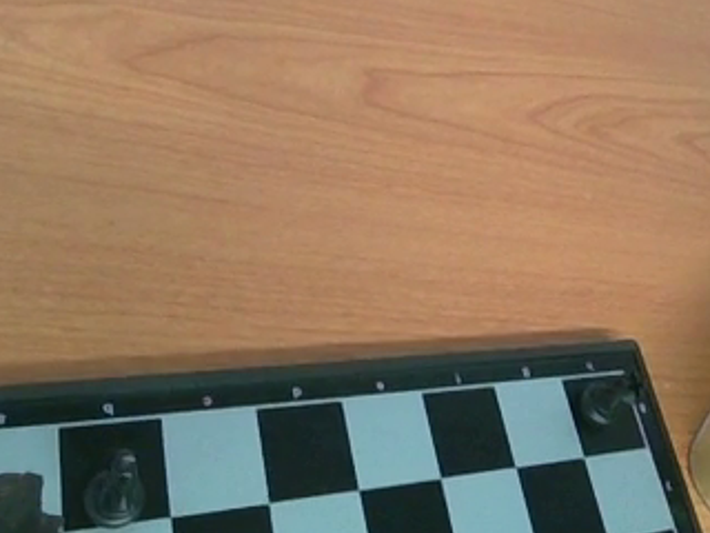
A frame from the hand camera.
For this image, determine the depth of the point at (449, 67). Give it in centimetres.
Approx. 43.1 centimetres
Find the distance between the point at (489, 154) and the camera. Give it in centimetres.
Approx. 41.3 centimetres
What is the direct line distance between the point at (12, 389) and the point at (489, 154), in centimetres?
Approx. 23.7 centimetres
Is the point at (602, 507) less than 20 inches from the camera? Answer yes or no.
Yes
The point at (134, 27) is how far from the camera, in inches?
Approx. 14.7 inches
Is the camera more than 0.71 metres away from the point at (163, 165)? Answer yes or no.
No
